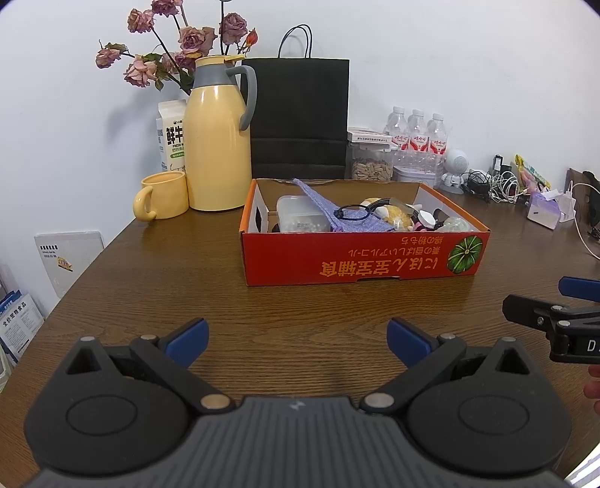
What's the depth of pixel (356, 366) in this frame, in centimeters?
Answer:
22.9 cm.
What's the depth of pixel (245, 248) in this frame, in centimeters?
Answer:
30.0 cm.
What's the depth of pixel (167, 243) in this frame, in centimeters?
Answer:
42.6 cm.
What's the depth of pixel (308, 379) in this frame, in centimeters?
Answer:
21.7 cm.
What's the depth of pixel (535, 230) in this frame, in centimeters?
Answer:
52.7 cm.
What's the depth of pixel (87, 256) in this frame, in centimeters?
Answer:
85.2 cm.
